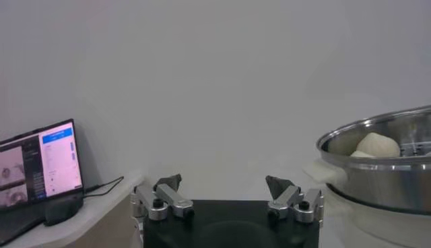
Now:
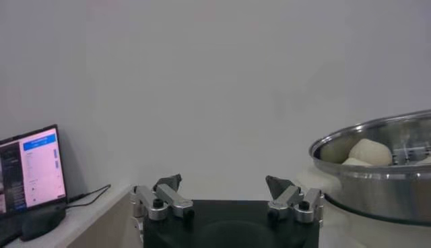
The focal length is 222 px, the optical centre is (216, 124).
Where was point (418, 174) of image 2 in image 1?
[423, 165]
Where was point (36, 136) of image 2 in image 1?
[54, 130]
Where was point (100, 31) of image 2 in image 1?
[113, 28]
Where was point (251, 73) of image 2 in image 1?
[260, 68]
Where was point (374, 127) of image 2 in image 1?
[382, 121]
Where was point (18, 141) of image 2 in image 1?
[37, 135]
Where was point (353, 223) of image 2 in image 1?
[358, 213]
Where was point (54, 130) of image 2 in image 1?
[70, 124]
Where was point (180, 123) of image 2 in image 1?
[191, 118]
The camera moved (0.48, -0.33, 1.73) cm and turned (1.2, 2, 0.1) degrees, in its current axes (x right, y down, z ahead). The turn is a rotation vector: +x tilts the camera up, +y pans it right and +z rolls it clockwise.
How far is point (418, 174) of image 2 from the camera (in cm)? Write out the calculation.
Same point in image 1: (423, 165)
Lens distortion: small
With the camera's turn undone = (423, 165) rotated by (-1.2, -2, -0.1) degrees = (410, 168)
Parallax in x = 410 - 418 = -8 px, too small to triangulate
Estimated depth: about 24.7 cm
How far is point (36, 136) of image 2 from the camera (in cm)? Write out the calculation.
Same point in image 1: (54, 130)
Lens distortion: small
With the camera's turn undone = (54, 130) rotated by (-1.2, -2, -0.1) degrees = (42, 135)
Parallax in x = 42 - 36 = 6 px, too small to triangulate
Estimated depth: about 71.3 cm
